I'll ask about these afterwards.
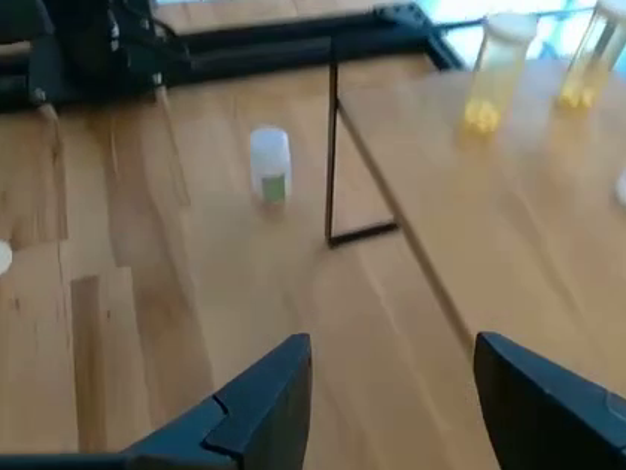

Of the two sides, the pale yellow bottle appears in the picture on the right.
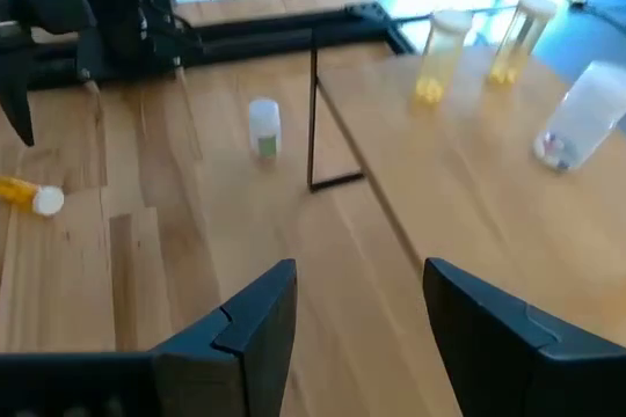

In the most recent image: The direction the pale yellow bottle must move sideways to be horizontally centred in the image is left.
